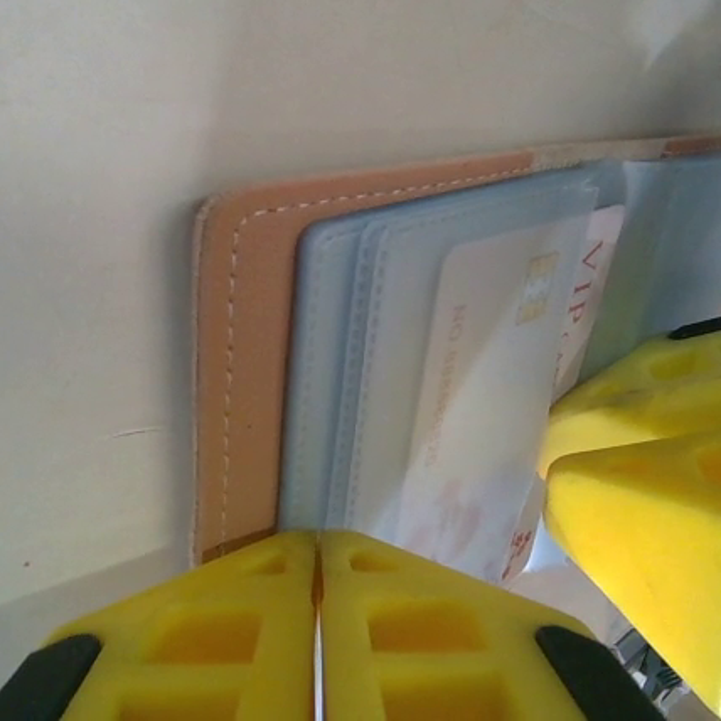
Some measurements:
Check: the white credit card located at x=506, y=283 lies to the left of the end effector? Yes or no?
No
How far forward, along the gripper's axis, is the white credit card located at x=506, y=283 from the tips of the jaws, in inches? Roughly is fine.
Approx. 1 inch.
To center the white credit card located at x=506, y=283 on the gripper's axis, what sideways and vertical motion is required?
Go 2.8 cm right and 3.3 cm up.
